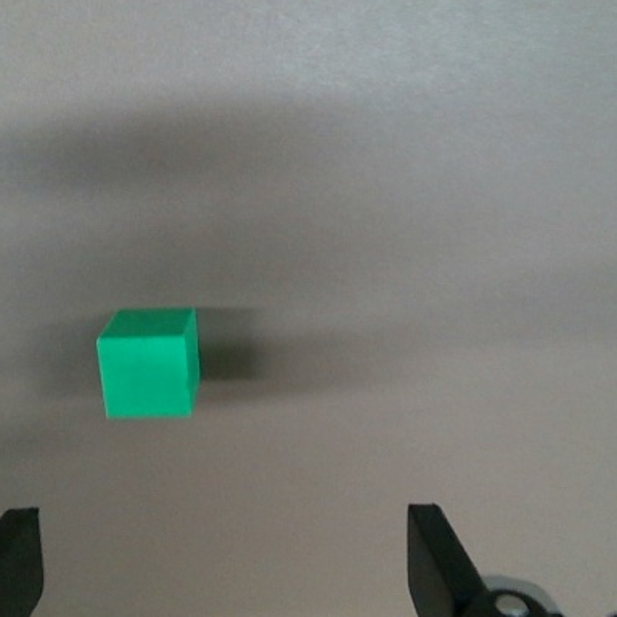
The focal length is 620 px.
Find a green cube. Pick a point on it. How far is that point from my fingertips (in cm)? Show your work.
Where the fingertips would meet: at (225, 516), depth ≈ 16.4 cm
Green cube: at (148, 362), depth ≈ 24.4 cm
Ahead = object depth − fingertip depth = 24.4 − 16.4 = 8.0 cm
Right of the fingertips ≈ -3.5 cm
Down from the fingertips ≈ -3.1 cm
Straight-line distance = √(ahead² + right² + down²) = √(8.0² + (-3.5)² + (-3.1)²) = 9.3 cm
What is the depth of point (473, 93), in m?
0.243
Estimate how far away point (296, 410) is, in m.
0.288
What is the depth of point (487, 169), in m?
0.252
